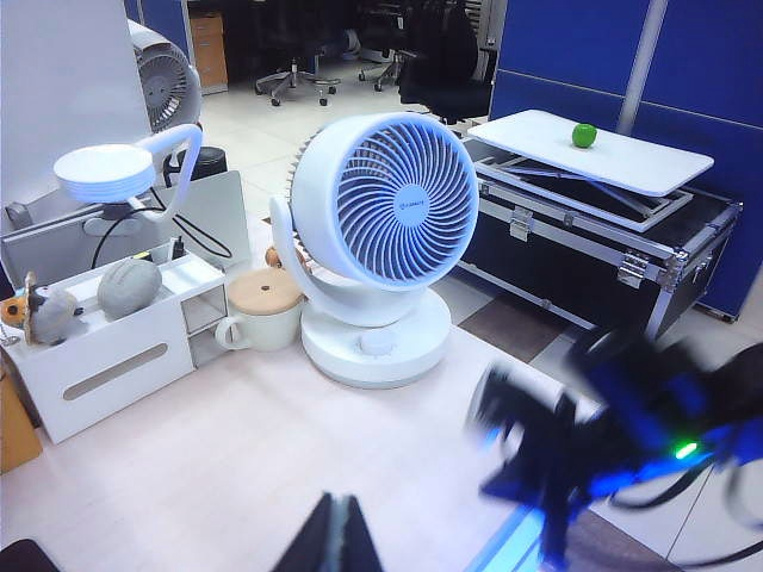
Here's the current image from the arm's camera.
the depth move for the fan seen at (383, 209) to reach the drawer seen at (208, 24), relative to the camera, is farther
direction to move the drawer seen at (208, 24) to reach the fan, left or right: right
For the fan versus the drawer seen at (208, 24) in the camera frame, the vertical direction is down.
